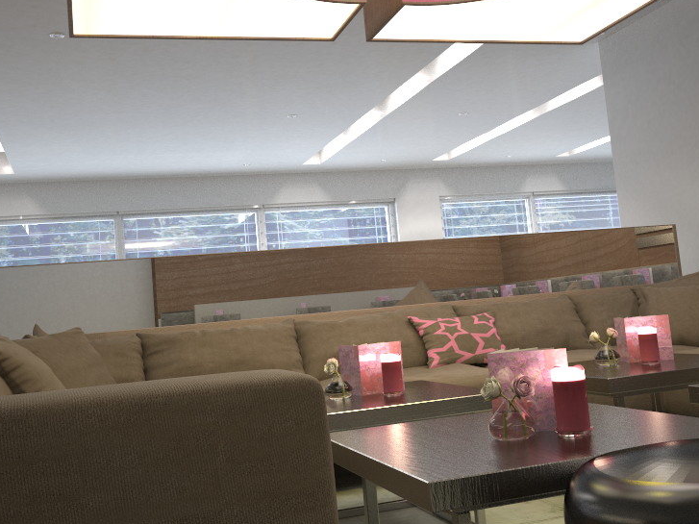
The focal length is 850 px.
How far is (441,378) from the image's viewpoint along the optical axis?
3433 millimetres

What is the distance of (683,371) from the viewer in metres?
2.66

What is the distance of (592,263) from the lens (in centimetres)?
461

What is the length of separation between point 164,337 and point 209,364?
23 cm

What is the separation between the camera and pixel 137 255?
10378mm

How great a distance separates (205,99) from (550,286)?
358 cm

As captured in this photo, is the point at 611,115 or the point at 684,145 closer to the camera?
the point at 684,145

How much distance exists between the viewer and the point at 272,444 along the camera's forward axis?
83cm

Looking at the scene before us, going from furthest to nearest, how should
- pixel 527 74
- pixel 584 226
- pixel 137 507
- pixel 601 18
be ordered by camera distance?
pixel 584 226 → pixel 527 74 → pixel 601 18 → pixel 137 507

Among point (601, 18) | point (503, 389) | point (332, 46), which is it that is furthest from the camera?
point (332, 46)

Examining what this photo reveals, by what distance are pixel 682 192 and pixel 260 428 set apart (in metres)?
5.21

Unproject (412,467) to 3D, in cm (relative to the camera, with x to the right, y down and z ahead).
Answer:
(11, 34, 144)

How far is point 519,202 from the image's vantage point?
38.9 feet

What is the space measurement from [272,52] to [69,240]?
17.5ft

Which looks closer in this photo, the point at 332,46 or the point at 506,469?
the point at 506,469

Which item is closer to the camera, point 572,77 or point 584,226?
point 572,77

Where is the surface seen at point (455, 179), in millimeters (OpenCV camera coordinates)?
(1440, -1127, 11512)

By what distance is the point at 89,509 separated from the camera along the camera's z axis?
77cm

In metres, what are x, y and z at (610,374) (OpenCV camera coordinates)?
(0.82, 0.35, 2.69)

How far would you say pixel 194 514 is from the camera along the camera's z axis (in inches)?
31.3

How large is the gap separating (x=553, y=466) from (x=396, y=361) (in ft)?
4.25

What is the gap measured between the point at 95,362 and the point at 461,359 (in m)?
1.57

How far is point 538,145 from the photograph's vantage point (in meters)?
10.4
